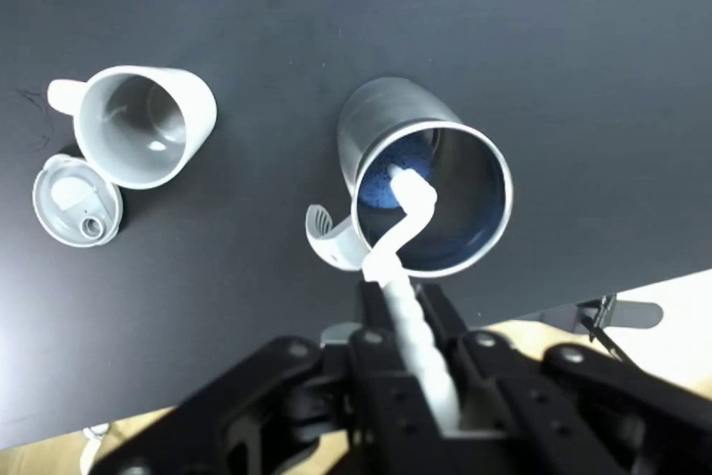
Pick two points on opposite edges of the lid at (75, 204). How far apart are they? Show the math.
Real span ≈ 9.4 cm
Edges: (38, 173), (114, 236)
Apparent span = sqrt((114 - 38)^2 + (236 - 173)^2) = 99 px
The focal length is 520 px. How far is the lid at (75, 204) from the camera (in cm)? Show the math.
Depth = focal length * real span / apparent span = 520 * 9.4 / 99 = 49.4 cm
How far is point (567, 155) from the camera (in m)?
0.498
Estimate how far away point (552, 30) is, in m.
0.457
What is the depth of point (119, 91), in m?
0.417
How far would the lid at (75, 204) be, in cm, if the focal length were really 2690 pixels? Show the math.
Depth = focal length * real span / apparent span = 2690 * 9.4 / 99 = 255.4 cm
